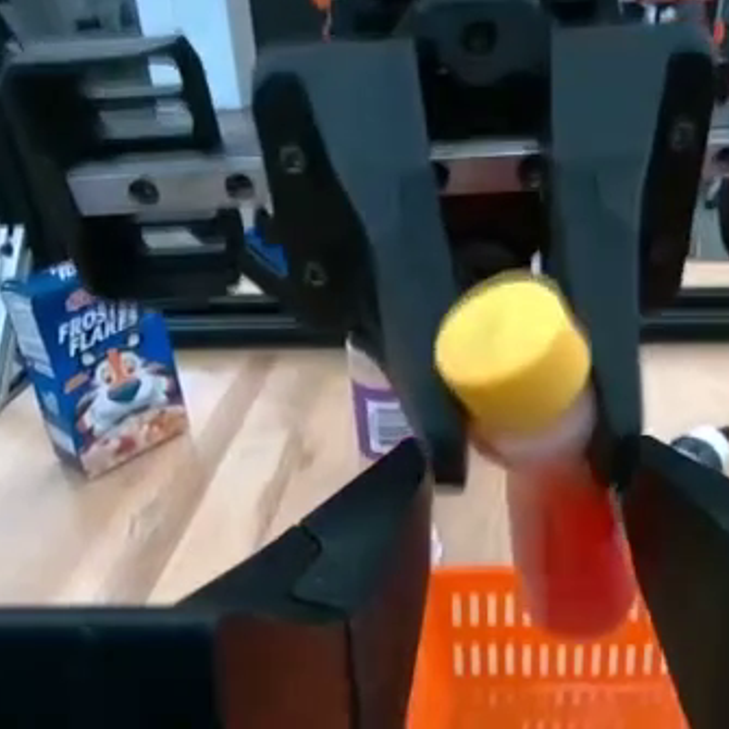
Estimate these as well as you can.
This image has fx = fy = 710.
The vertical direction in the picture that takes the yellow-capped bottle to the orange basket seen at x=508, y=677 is down.
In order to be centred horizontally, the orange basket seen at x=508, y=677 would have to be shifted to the left.
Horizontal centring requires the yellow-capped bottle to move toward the left.
